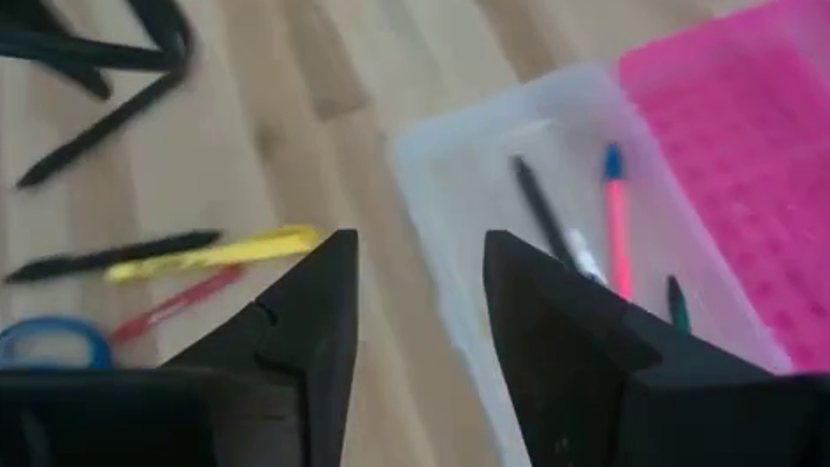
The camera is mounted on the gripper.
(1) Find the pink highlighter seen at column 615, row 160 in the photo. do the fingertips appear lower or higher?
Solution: The fingertips are lower in the photo.
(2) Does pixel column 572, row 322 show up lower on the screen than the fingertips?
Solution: Yes.
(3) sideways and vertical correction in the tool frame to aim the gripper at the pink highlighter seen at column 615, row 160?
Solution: The gripper should go 129 mm to the right and 61 mm down.
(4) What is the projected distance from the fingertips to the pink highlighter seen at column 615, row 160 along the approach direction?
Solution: The pink highlighter seen at column 615, row 160 is 205 mm ahead.
